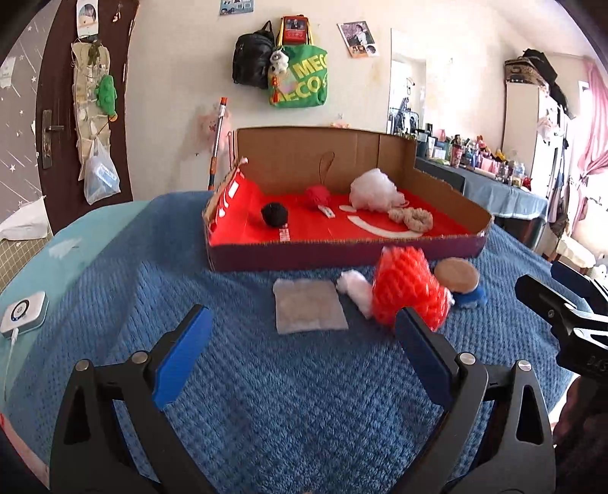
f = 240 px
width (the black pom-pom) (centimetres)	3.4
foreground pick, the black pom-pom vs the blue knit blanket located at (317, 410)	blue knit blanket
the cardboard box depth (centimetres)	43.2
